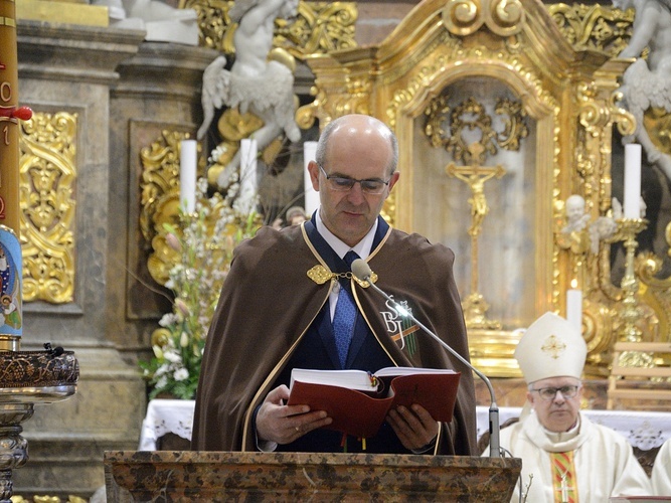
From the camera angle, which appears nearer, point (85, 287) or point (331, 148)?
point (331, 148)

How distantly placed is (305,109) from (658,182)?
2.21 m

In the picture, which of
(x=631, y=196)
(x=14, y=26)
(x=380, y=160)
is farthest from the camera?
(x=631, y=196)

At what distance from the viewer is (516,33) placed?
15.2m

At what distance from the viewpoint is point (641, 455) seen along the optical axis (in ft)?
44.1

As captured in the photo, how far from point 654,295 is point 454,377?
9539 millimetres

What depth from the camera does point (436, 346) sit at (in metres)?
7.78

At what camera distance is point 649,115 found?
54.1 ft

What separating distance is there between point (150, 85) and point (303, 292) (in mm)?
8219

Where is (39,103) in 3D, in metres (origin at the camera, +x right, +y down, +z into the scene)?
(-1.58, -0.79, 14.94)

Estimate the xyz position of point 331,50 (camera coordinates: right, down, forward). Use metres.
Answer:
(-0.02, -1.16, 16.11)

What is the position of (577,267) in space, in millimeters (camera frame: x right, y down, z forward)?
(1326, 85, 15253)

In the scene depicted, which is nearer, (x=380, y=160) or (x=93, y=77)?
(x=380, y=160)

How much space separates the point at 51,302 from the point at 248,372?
23.9ft

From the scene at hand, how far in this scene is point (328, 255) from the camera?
787 cm

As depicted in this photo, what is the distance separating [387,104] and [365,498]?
32.1ft

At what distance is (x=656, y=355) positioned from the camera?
15353 mm

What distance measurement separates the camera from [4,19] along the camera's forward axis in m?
10.8

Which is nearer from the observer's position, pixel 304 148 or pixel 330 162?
pixel 330 162

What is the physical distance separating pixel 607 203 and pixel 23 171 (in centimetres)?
323

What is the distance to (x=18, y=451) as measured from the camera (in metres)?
10.1

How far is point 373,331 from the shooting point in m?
7.67

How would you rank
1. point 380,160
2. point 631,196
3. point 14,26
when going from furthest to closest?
1. point 631,196
2. point 14,26
3. point 380,160
